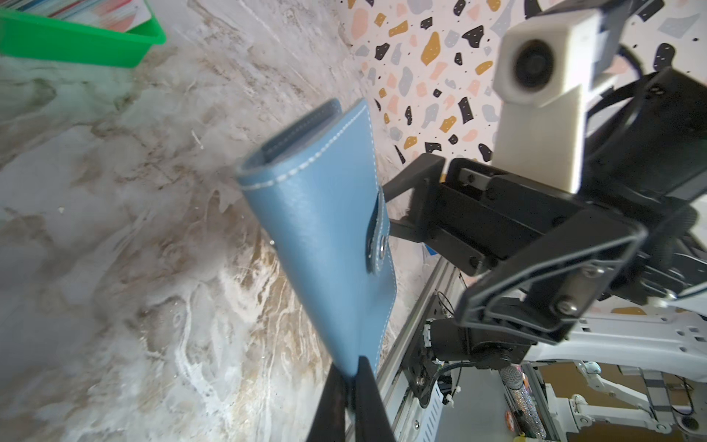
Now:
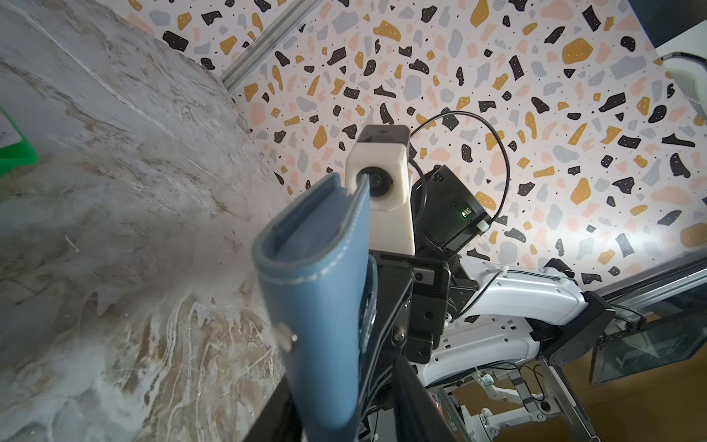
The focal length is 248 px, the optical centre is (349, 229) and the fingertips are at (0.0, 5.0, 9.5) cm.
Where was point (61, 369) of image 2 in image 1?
[194, 254]
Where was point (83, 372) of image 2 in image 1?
[211, 261]
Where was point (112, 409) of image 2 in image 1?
[233, 299]
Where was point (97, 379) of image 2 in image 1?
[221, 270]
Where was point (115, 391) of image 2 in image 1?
[235, 284]
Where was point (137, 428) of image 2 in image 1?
[252, 322]
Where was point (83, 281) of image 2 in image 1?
[208, 178]
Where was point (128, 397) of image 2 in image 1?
[245, 293]
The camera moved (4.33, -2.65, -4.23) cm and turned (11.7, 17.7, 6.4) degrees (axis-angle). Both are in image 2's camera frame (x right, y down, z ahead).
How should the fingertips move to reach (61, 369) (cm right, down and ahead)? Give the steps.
Same point in image 1: (194, 254)
Lens distortion: small, but non-square pixels can throw off triangulation
Estimated depth: about 18.4 cm
Right of the camera: about -21.4 cm
Down from the camera: about 9.7 cm
From the fingertips = (right, down, depth) - fingertips = (-21.4, 9.7, 18.4) - (0.0, 5.0, 9.5) = (-21.4, 4.7, 8.9) cm
Would the fingertips close on that exact spot? no
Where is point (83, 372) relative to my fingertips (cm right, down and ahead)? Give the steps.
Same point in image 1: (211, 261)
Lens distortion: small, but non-square pixels can throw off triangulation
Estimated depth: about 19.3 cm
Right of the camera: about -20.7 cm
Down from the camera: about 10.4 cm
From the fingertips = (right, down, depth) - fingertips = (-20.7, 10.4, 19.3) - (0.0, 5.0, 9.5) = (-20.7, 5.4, 9.8) cm
Would the fingertips close on that exact spot? no
